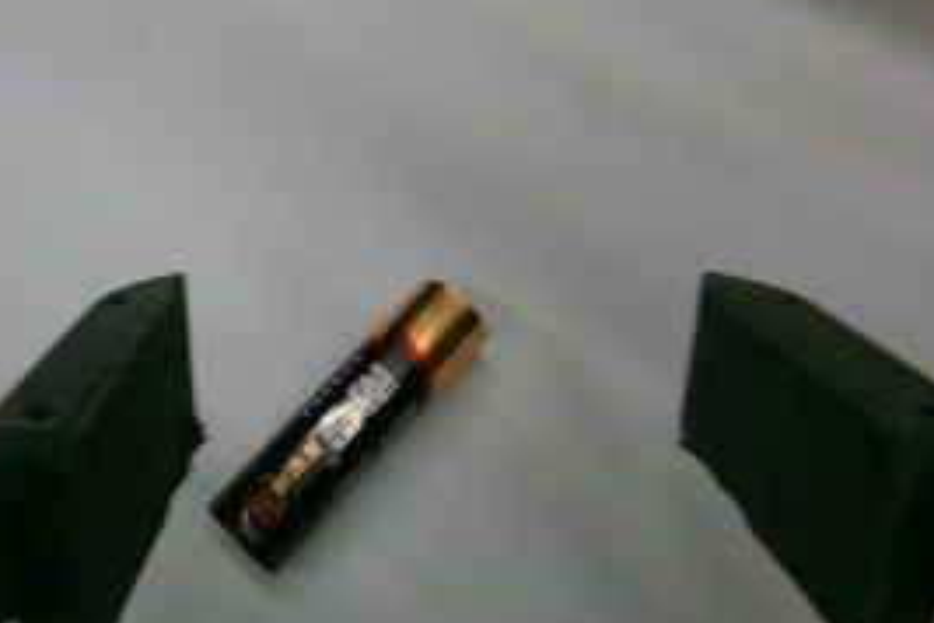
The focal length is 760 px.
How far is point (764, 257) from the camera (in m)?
0.133
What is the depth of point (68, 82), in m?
0.163
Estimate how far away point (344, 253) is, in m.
0.138
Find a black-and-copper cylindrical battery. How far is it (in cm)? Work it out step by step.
Pixel: (267, 509)
Edges: (239, 541), (463, 300)
Apparent span = √((463 - 239)² + (541 - 300)²) = 329 px
Real span ≈ 4.9 cm
Depth = focal length · real span / apparent span = 760 · 4.9 / 329 = 11.3 cm
